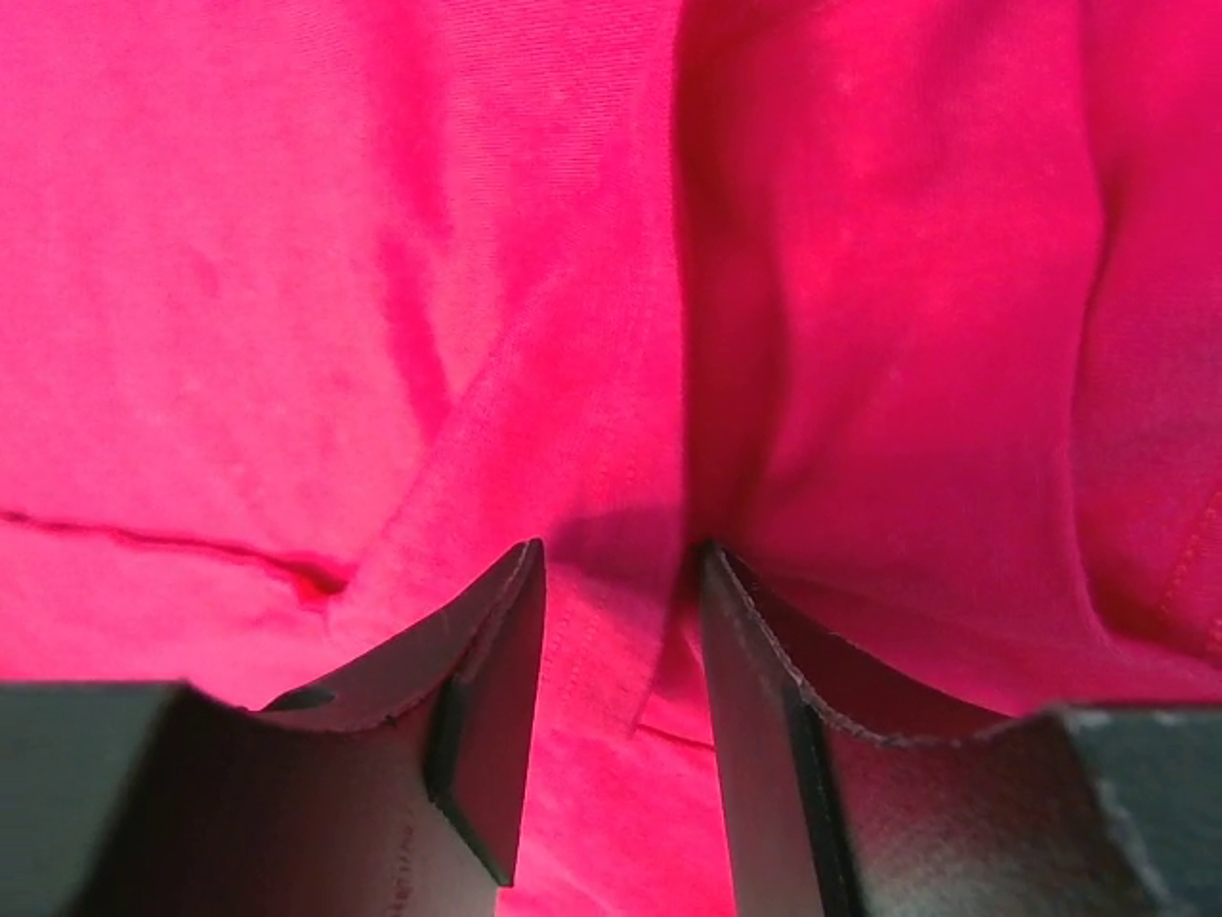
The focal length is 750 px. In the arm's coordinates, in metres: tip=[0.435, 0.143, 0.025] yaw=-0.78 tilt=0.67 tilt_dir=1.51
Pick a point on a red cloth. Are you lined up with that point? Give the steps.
Red cloth: pixel (388, 291)
Spot straight below the gripper: (630, 550)
Error right in the image ~ -0.060 m
Error up in the image ~ 0.048 m
Image right, in the arm's axes = (cos(yaw), sin(yaw)) = (cos(-0.78), sin(-0.78)) = (0.711, -0.703)
Image up, in the arm's axes = (-sin(yaw), cos(yaw)) = (0.703, 0.711)
Move = error right * image right + error up * image up = -0.060 * (0.711, -0.703) + 0.048 * (0.703, 0.711) = (-0.009, 0.076) m
New position = tip + move = (0.435, 0.143) + (-0.009, 0.076) = (0.426, 0.219) m
Distance to move = sqrt((-0.009)**2 + 0.076**2) = 0.077 m
Lined up (within 0.02 m)? 0.077 >= 0.02, so no
